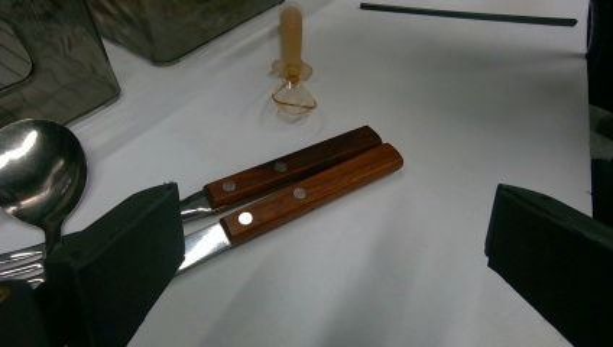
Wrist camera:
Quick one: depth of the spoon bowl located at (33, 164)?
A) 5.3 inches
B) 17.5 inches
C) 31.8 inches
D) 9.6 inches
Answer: A
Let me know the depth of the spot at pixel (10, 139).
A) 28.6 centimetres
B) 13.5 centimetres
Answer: B
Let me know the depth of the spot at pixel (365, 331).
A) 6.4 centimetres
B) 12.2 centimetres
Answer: B
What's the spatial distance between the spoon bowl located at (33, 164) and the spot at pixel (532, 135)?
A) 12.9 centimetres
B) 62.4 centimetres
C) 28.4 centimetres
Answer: C
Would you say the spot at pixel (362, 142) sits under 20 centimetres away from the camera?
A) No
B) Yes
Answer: B
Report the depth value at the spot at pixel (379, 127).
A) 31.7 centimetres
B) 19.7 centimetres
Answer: B
